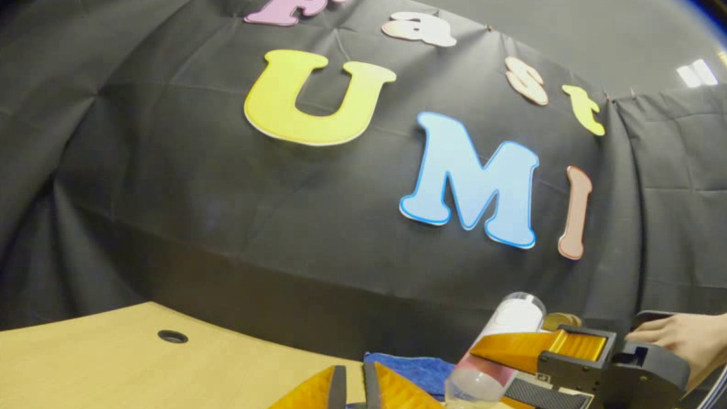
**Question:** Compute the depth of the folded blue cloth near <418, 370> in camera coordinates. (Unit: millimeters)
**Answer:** 514 mm

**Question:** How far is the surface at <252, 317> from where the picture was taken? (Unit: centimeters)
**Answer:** 57.2 cm

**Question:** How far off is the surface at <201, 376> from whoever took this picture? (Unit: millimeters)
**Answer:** 312 mm

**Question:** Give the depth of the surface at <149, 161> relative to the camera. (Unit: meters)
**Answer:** 0.585 m

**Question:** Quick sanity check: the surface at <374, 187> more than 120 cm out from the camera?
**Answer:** no

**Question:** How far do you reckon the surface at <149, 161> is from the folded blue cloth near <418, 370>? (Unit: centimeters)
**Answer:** 84.5 cm

